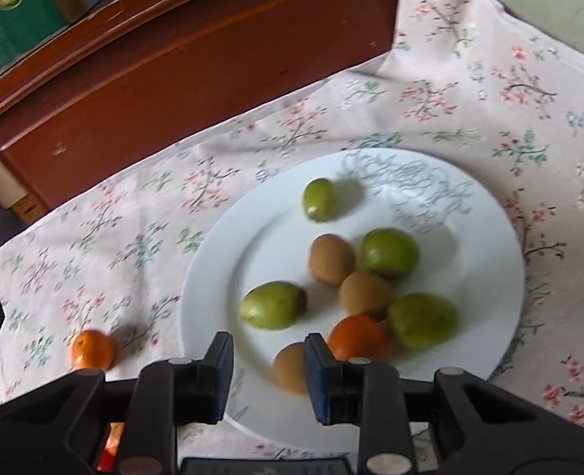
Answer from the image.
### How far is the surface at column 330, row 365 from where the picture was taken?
About 10.4 cm.

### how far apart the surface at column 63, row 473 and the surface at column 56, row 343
About 30.1 cm.

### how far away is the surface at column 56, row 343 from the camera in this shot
About 29.9 cm.

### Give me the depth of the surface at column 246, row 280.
About 27.0 cm.

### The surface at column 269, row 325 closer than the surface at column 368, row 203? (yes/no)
Yes.

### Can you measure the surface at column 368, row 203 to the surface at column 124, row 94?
About 23.6 cm.

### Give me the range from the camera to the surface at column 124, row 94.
About 34.3 cm.

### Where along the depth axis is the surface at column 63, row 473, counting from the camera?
About 4.8 cm.

